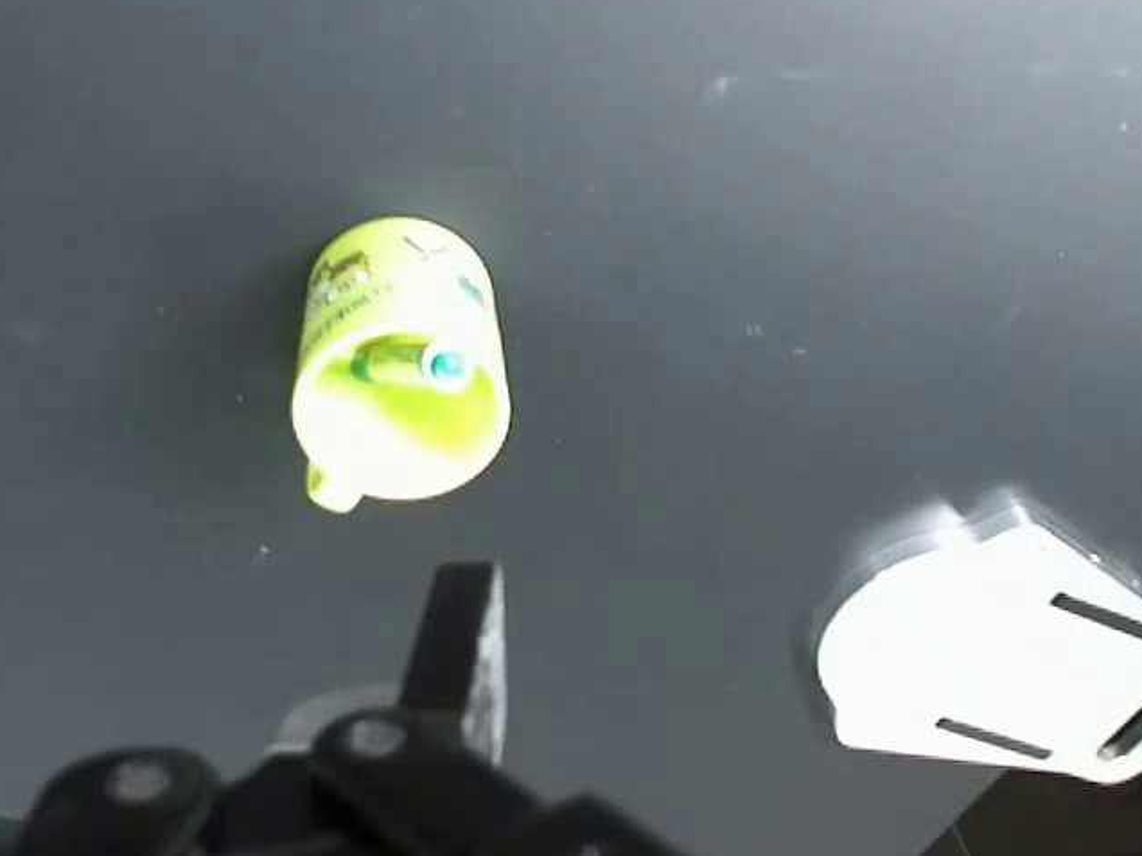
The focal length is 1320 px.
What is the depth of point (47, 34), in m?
0.522
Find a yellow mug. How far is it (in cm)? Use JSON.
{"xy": [365, 429], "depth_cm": 57.9}
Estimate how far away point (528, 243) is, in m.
0.604
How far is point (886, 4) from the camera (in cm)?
56.2
